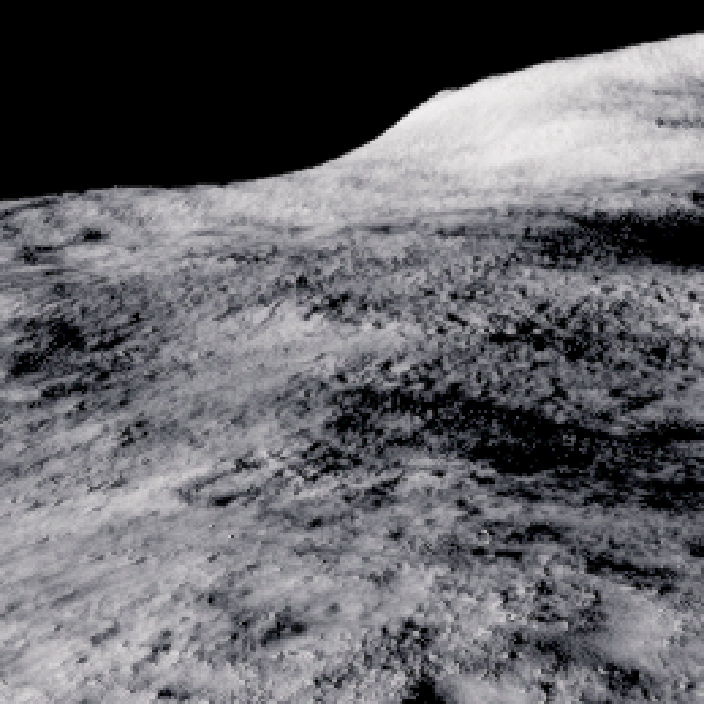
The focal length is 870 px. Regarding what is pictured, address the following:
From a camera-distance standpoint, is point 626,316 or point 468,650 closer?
point 468,650

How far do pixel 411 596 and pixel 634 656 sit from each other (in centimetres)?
260

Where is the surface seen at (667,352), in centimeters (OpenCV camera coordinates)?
(1403, -5, 3878)

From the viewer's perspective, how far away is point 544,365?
37.6 m

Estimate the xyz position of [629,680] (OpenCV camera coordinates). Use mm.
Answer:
(1704, 2010, 5482)

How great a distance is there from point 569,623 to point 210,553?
6540mm

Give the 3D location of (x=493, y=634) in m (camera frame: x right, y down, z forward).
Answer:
(1.05, 2.09, 6.62)

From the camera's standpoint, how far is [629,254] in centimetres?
7310

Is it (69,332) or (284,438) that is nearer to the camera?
(284,438)

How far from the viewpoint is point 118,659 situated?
7623 mm

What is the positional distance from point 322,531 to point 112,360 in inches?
1557

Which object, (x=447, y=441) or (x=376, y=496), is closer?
(x=376, y=496)

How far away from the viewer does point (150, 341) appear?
179 ft

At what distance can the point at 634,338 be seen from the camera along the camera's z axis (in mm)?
42058

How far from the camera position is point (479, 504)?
13414 mm

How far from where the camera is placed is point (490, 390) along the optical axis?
33.3 m

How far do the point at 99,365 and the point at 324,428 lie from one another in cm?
2464

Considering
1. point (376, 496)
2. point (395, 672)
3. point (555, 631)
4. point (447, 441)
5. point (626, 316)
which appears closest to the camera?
point (395, 672)

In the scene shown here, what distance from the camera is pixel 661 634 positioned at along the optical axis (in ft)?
20.3

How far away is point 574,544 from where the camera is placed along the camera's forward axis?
30.9ft

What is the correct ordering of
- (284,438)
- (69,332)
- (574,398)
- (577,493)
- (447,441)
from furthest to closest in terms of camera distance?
(69,332), (574,398), (284,438), (447,441), (577,493)

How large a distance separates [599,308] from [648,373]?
15.3 meters

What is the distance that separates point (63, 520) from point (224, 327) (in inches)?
1557
